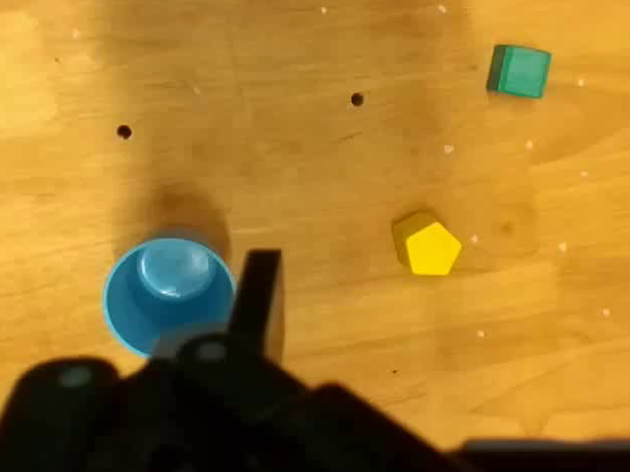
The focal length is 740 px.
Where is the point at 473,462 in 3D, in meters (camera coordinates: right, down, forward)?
(0.020, 0.029, 0.093)

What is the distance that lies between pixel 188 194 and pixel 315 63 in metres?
0.125

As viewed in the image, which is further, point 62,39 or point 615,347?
point 615,347

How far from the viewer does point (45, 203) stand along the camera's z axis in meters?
0.502

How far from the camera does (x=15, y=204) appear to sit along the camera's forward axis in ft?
1.642

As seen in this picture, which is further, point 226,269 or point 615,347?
point 615,347

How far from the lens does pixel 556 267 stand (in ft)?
1.825

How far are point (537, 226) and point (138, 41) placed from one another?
0.313m

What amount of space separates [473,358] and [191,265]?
0.728 feet

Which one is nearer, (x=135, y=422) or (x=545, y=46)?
(x=135, y=422)

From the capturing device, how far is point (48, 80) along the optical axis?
0.489 m

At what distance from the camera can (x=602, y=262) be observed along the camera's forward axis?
1.837 ft

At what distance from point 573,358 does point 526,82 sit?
0.719 ft

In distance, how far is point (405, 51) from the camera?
1.668 feet

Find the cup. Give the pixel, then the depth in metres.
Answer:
(152, 302), 0.538 metres

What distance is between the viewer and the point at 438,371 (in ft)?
1.830

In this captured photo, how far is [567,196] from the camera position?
546mm

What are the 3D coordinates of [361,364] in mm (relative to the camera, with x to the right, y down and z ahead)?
(35, 95, 549)
